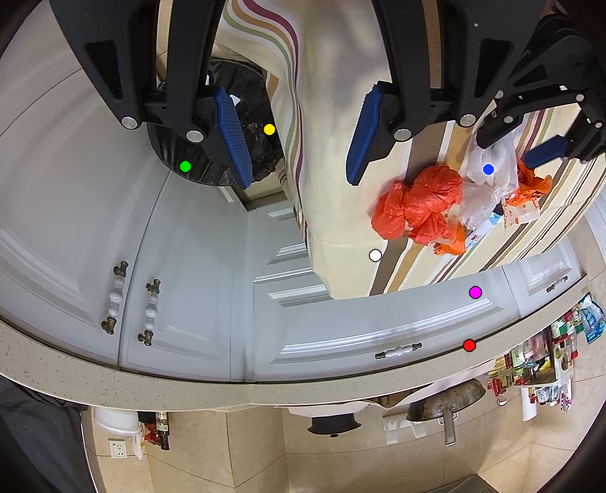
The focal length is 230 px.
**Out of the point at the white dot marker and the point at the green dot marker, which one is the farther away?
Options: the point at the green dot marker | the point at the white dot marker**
the point at the green dot marker

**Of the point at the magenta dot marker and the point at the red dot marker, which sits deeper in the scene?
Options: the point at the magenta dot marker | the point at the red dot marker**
the point at the magenta dot marker

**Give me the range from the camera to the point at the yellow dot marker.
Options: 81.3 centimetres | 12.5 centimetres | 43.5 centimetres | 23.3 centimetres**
43.5 centimetres

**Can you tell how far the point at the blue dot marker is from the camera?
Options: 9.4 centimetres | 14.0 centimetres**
14.0 centimetres

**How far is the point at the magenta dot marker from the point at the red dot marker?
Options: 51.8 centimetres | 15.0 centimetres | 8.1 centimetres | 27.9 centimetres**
15.0 centimetres

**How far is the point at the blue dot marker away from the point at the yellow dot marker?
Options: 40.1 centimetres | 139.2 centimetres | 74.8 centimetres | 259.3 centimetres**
40.1 centimetres

